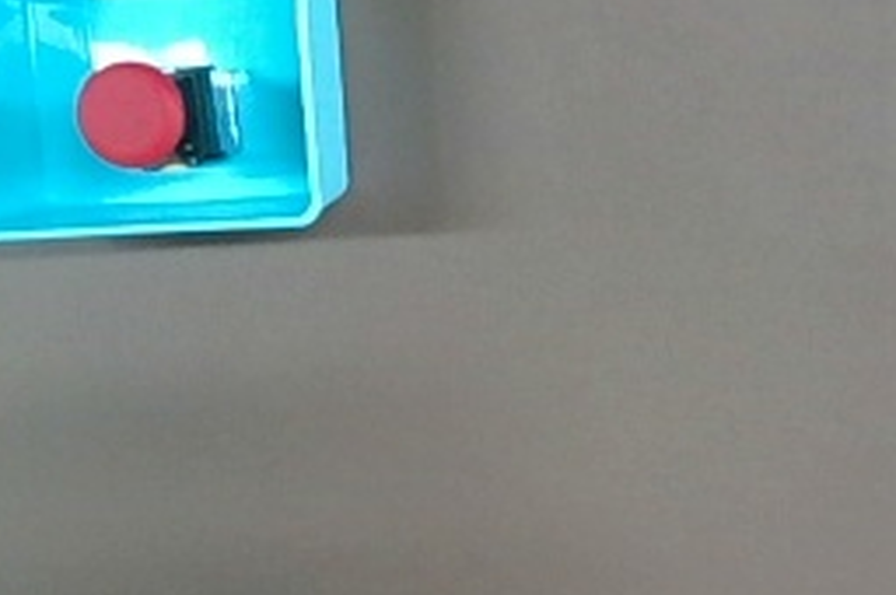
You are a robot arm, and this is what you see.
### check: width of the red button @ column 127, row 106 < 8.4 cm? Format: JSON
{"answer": true}

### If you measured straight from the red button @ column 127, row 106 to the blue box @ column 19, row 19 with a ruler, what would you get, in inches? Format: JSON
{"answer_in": 4.0}

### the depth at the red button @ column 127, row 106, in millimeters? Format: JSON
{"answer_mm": 481}

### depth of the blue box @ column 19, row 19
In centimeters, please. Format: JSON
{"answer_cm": 54.3}

